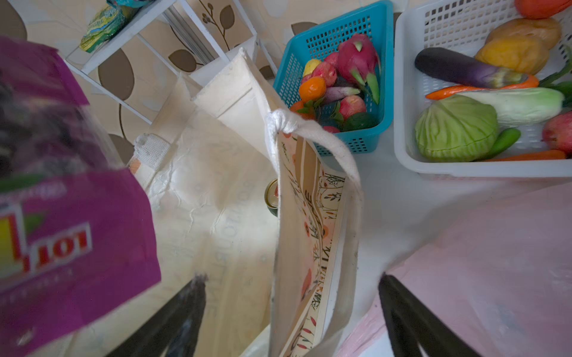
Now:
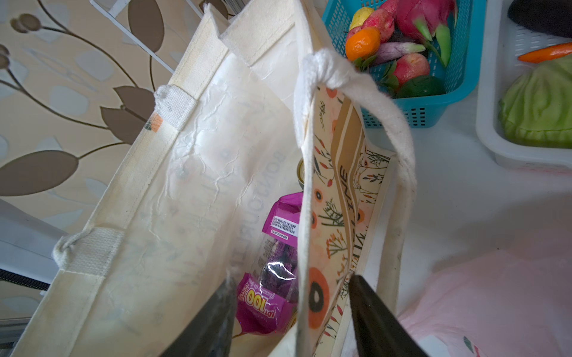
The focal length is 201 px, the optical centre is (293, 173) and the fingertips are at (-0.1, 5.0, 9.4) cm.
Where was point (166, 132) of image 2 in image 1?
[144, 173]
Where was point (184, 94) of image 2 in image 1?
[160, 140]
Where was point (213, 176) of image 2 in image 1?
[188, 208]
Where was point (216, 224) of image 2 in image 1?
[192, 252]
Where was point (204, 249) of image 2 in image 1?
[182, 275]
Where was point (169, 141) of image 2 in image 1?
[147, 180]
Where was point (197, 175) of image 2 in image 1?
[173, 209]
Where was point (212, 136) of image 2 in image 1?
[186, 173]
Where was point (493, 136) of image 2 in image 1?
[405, 157]
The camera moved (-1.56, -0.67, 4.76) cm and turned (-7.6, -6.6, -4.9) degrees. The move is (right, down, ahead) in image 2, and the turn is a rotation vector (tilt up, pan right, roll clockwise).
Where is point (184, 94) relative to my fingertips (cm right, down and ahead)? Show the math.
In image 1: (160, 140)
Lens distortion: small, but non-square pixels can throw off triangulation
Estimated depth ≈ 21.6 cm
Right of the camera ≈ -11.8 cm
Down from the camera ≈ -8.1 cm
From the fingertips = (right, down, depth) − fingertips = (-11.8, -8.1, 21.6) − (-0.1, 5.0, 9.4) = (-11.7, -13.1, 12.2) cm
If I closed now, would that point be between the fingertips? no
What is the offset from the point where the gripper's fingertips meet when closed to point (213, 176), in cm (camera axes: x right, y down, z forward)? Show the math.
In image 1: (188, 208)
Lens distortion: small
Without the rotation = (188, 208) rotated by (7.6, 6.6, 4.9) degrees = (216, 172)
Parallax in y = 172 − 176 = -4 px, too small to triangulate
Estimated depth ≈ 26.8 cm
Right of the camera = (x − centre x) × depth ÷ focal length = (213 − 293) × 26.8 ÷ 201 = -10.7 cm
Down from the camera = (y − centre y) × depth ÷ focal length = (176 − 173) × 26.8 ÷ 201 = 0.4 cm
From the fingertips = (right, down, depth) − fingertips = (-10.7, 0.4, 26.8) − (-0.1, 5.0, 9.4) = (-10.6, -4.6, 17.4) cm
If I closed now, would that point be between the fingertips? no
